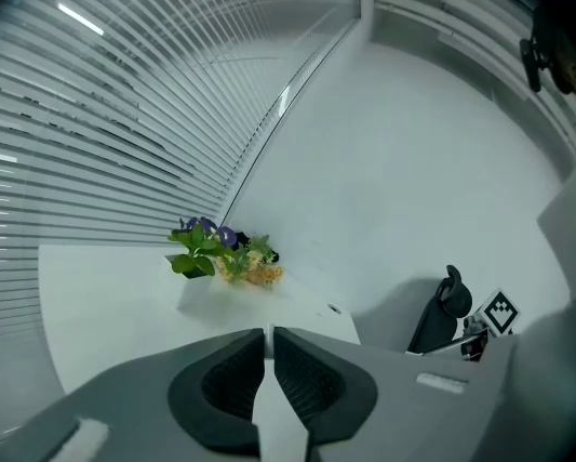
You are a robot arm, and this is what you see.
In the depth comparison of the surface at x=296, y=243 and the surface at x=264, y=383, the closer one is the surface at x=264, y=383.
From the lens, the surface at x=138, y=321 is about 13.8 cm away.
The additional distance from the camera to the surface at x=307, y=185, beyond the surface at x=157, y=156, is 54.7 cm.
